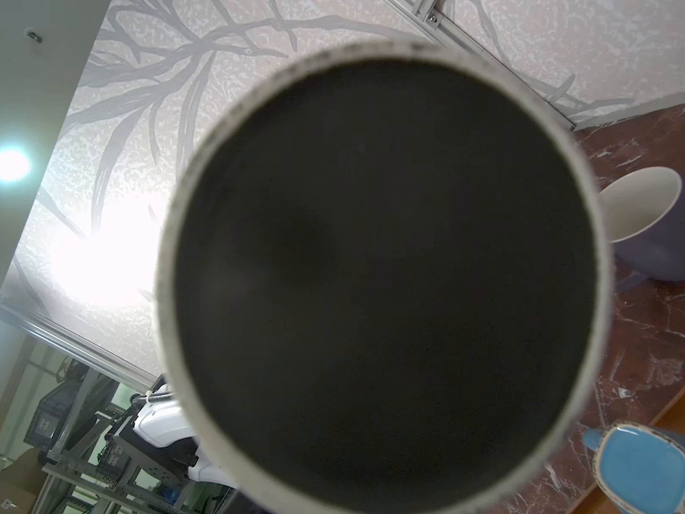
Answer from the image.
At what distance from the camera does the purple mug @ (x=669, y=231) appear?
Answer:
The camera is 0.276 m from the purple mug @ (x=669, y=231).
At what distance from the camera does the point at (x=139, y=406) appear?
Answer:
The camera is 0.386 m from the point at (x=139, y=406).
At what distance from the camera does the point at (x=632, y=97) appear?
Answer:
The camera is 0.500 m from the point at (x=632, y=97).
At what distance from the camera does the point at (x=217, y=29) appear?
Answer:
The camera is 0.608 m from the point at (x=217, y=29).
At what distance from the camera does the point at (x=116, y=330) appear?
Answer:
The camera is 0.730 m from the point at (x=116, y=330).
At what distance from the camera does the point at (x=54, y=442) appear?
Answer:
The camera is 2.085 m from the point at (x=54, y=442).
